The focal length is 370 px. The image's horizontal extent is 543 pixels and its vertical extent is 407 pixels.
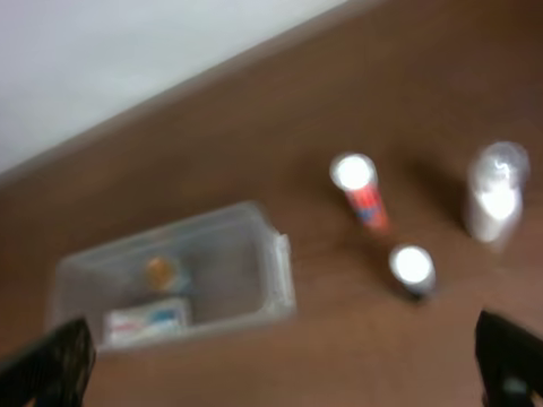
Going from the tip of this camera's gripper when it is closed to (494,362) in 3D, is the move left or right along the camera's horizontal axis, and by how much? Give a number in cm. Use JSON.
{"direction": "right", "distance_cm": 5.0}

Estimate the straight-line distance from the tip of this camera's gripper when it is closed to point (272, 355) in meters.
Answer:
0.38

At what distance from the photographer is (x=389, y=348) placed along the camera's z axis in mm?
402

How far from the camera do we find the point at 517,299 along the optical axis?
1.229 feet

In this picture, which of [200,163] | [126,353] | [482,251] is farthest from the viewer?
[200,163]

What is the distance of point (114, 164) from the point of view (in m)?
0.67

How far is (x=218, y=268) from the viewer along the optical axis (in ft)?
1.69

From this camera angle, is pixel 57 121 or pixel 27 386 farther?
pixel 57 121

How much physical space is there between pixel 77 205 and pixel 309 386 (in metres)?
0.51

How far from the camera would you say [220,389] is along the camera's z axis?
45.5 centimetres

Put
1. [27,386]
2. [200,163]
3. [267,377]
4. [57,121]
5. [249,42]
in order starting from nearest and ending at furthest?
[27,386] → [267,377] → [200,163] → [249,42] → [57,121]

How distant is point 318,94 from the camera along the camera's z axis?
55.5cm

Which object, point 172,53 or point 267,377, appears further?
point 172,53

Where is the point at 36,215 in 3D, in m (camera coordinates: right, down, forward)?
(-0.454, 0.023, 0.702)

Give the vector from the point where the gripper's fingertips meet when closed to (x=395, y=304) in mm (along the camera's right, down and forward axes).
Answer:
(141, 80, 320)

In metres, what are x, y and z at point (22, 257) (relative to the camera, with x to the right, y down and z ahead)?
(-0.465, 0.100, 0.676)

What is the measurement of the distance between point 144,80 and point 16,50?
19.6 cm

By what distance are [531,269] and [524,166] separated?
11.8 centimetres

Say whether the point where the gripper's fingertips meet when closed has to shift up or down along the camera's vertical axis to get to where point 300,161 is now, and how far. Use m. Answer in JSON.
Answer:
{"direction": "up", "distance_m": 0.095}

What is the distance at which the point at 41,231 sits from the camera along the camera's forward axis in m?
0.68

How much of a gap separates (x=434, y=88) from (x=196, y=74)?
41.0cm

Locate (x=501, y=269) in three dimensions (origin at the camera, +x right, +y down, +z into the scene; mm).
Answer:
(244, 70, 388)

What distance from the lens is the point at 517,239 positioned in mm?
392

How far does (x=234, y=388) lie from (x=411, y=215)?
0.30m

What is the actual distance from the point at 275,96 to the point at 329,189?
7.50 inches

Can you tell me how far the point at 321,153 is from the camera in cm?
51.8
